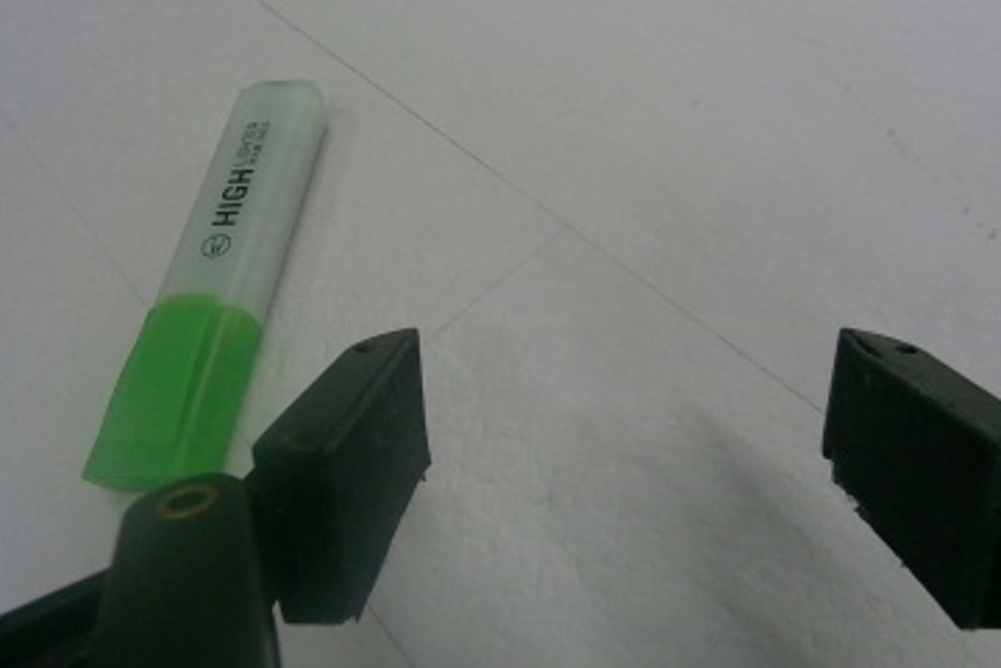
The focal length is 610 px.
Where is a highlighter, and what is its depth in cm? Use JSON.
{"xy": [168, 421], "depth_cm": 12.2}
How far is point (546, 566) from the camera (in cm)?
11.9
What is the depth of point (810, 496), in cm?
12.4
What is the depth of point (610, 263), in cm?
15.5
